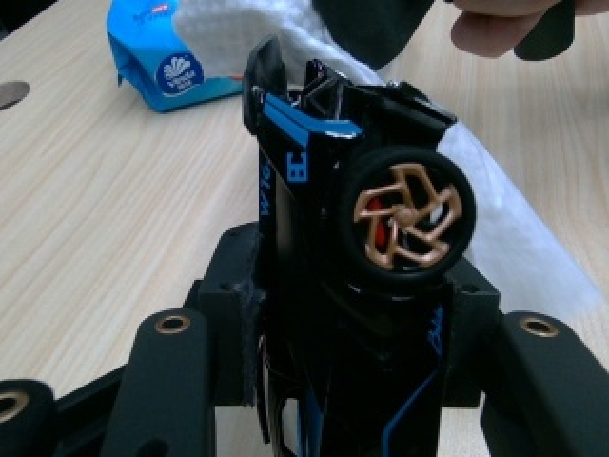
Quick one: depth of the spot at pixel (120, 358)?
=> 18.7 cm.
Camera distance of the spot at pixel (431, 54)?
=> 32.8 cm.
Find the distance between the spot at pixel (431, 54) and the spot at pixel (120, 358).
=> 30.5 cm.
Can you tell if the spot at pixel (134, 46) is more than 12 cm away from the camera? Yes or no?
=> Yes.
